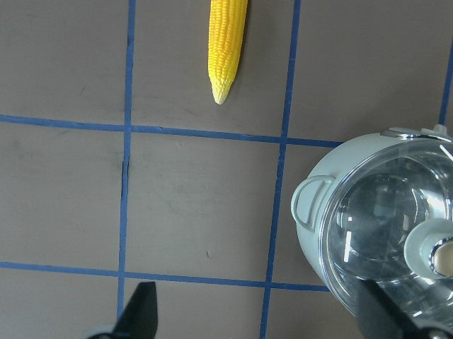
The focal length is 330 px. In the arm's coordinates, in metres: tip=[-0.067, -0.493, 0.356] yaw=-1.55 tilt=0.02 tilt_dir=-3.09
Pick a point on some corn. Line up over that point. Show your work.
Corn: pixel (227, 18)
Spot straight below the gripper: (236, 178)
Error right in the image ≈ -0.012 m
Error up in the image ≈ 0.227 m
Image right, in the arm's axes = (cos(yaw), sin(yaw)) = (cos(-1.55), sin(-1.55)) = (0.021, -1.000)
Image up, in the arm's axes = (-sin(yaw), cos(yaw)) = (1.000, 0.021)
Move = error right × image right + error up × image up = -0.012 × (0.021, -1.000) + 0.227 × (1.000, 0.021) = (0.227, 0.017) m
New position = tip + move = (-0.067, -0.493) + (0.227, 0.017) = (0.160, -0.476) m
Length of the move = √(0.227² + 0.017²) = 0.228 m
Lined up already (within 0.02 m)? 0.228 ≥ 0.02, so no
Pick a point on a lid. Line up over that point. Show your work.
Lid: pixel (386, 229)
Spot straight below the gripper: (236, 178)
Error right in the image ≈ 0.216 m
Error up in the image ≈ -0.068 m
Image right, in the arm's axes = (cos(yaw), sin(yaw)) = (cos(-1.55), sin(-1.55)) = (0.021, -1.000)
Image up, in the arm's axes = (-sin(yaw), cos(yaw)) = (1.000, 0.021)
Move = error right × image right + error up × image up = 0.216 × (0.021, -1.000) + (-0.068) × (1.000, 0.021) = (-0.063, -0.217) m
New position = tip + move = (-0.067, -0.493) + (-0.063, -0.217) = (-0.130, -0.710) m
Length of the move = √((-0.063)² + (-0.217)²) = 0.226 m
Lined up already (within 0.02 m)? 0.226 ≥ 0.02, so no
